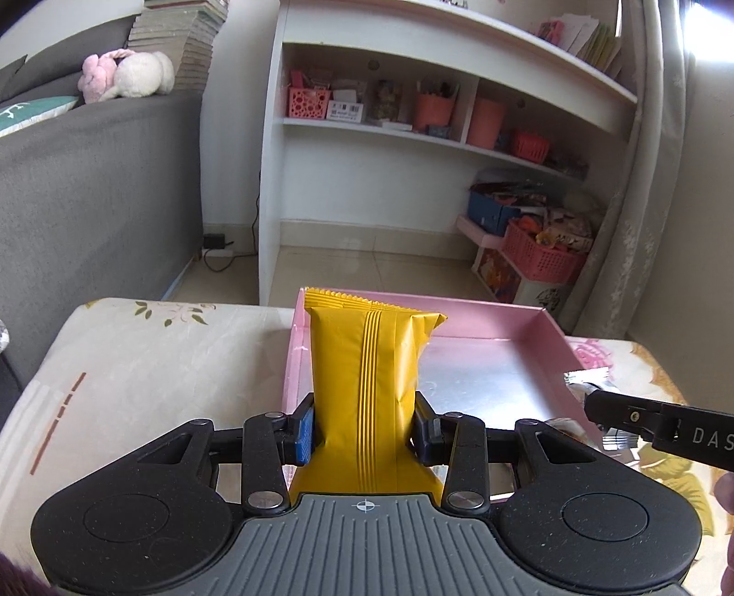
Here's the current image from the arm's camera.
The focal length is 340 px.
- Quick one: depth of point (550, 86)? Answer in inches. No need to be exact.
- 21 in or so.
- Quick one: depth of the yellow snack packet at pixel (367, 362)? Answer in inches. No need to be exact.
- 4 in or so.
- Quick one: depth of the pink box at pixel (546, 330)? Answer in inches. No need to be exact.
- 12 in or so.
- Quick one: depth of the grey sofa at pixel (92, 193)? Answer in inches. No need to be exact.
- 14 in or so.
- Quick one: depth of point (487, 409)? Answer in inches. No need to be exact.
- 11 in or so.
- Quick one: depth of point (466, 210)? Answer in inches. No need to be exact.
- 45 in or so.
